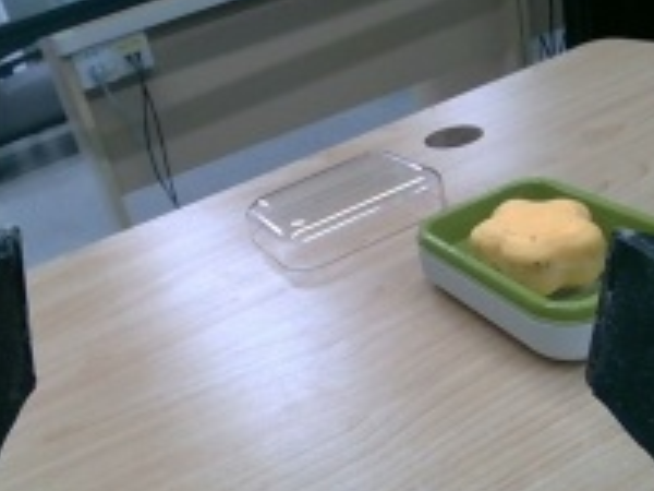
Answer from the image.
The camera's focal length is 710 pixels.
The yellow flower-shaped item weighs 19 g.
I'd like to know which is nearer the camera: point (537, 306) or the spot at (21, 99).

Point (537, 306).

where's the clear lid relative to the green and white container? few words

next to it, on the left

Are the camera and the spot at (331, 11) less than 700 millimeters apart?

No.

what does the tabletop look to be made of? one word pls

Wood

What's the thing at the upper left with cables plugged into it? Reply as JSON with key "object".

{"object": "power outlet"}

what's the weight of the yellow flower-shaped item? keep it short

19 g

